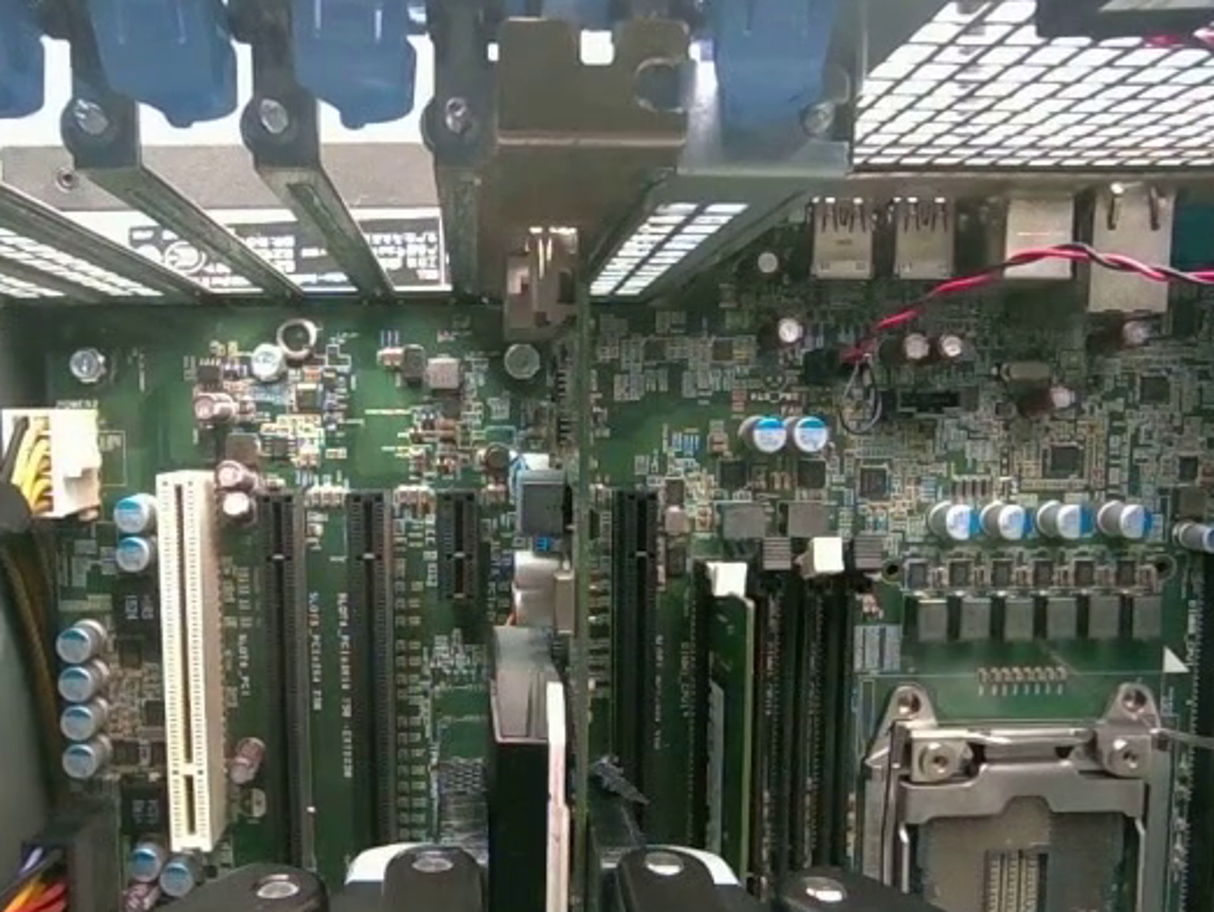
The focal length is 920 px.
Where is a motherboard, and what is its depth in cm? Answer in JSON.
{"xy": [880, 613], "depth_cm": 21.8}
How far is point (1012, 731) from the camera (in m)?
0.219
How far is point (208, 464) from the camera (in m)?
0.213
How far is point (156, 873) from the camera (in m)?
0.215
